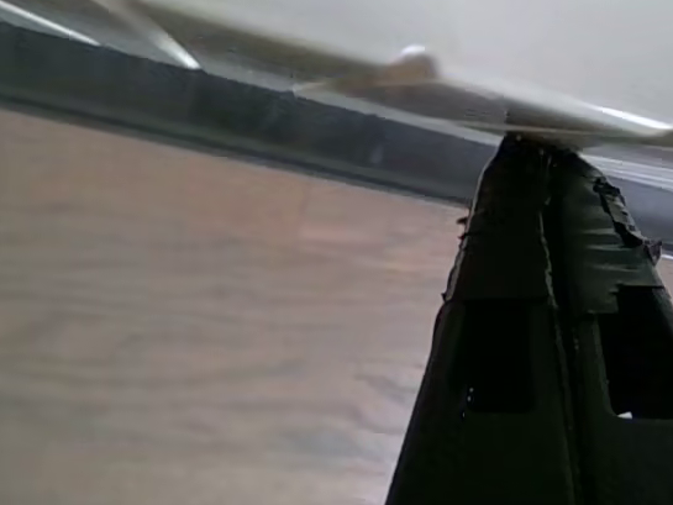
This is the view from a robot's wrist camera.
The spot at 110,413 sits 49.3 cm from the camera.
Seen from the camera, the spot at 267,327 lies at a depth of 49.4 cm.
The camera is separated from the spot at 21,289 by 47.3 cm.
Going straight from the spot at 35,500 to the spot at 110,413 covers 6.5 cm.
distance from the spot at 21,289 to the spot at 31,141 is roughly 8.2 cm
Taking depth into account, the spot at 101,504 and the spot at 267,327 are 14.0 cm apart.
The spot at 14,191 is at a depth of 46.3 cm.
